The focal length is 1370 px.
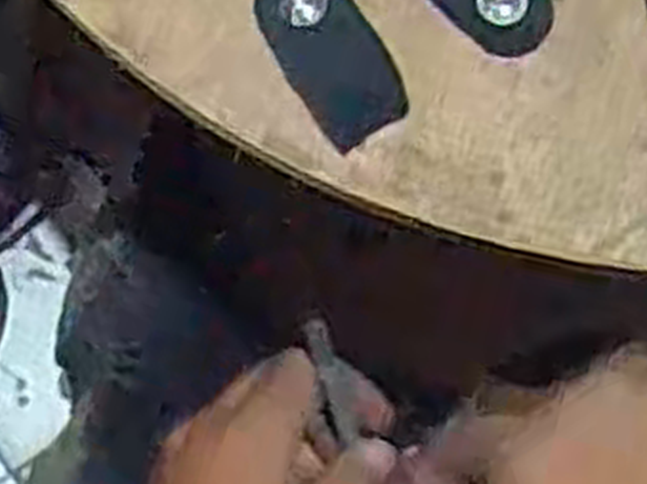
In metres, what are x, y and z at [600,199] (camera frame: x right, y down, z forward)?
(0.077, -0.012, 0.381)

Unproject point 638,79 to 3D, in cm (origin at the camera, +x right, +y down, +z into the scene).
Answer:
(8.9, -4.6, 38.9)

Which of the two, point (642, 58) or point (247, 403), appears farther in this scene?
point (247, 403)

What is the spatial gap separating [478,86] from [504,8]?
2.4cm

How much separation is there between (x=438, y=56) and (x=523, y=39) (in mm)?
25

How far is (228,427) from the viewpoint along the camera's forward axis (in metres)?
0.463

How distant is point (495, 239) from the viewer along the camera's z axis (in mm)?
379

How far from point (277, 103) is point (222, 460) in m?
0.135

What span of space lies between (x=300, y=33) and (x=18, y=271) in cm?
36.1

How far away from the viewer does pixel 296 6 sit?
389 millimetres

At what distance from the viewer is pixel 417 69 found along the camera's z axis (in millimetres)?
390

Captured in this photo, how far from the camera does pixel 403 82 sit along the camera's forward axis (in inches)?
15.17

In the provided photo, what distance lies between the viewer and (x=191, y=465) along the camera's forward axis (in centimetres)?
45.7

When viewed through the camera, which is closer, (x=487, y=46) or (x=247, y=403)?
(x=487, y=46)

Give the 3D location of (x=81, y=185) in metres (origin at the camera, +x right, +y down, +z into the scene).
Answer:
(-0.128, -0.030, 0.719)

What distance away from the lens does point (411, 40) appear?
392 millimetres

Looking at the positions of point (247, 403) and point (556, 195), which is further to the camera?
point (247, 403)

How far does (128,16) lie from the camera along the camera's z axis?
393 millimetres

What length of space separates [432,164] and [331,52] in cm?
4.3

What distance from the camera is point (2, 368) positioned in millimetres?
691
